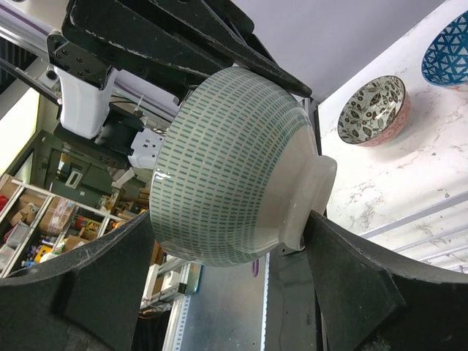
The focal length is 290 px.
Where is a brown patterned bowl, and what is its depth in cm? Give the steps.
Pixel: (373, 118)
Endpoints: (338, 131), (408, 96)
Size in pixels = sqrt((408 - 338)^2 + (131 - 96)^2) = 78 px
Real size: about 11.5 cm
Distance = focal length * real size / size in pixels = 290 * 11.5 / 78 = 42.8 cm
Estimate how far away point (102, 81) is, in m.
0.303
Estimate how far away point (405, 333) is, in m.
0.063
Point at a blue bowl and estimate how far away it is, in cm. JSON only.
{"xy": [444, 67], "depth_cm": 38.1}
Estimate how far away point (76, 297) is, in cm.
7.2
